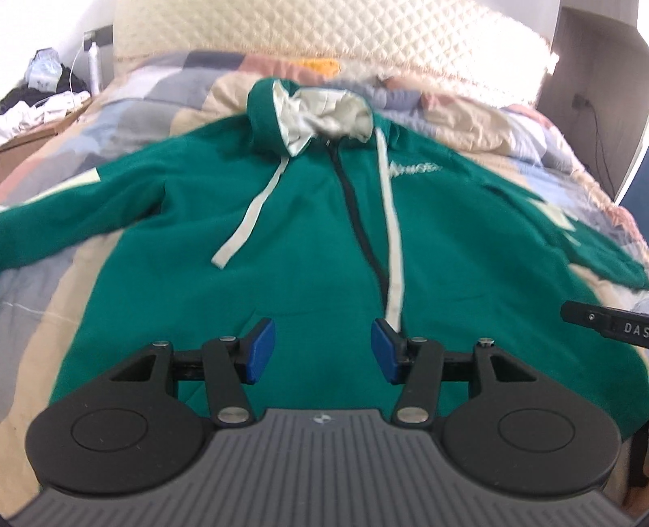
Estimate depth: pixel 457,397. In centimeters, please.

About 20.5cm from the camera.

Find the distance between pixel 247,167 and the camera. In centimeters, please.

Looks like 45.0cm.

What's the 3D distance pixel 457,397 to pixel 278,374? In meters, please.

My estimate is 0.141m.

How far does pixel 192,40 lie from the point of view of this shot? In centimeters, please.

77.5cm from the camera.

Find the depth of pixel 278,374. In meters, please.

The camera is 0.216m from pixel 278,374.

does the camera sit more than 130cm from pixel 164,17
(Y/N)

N

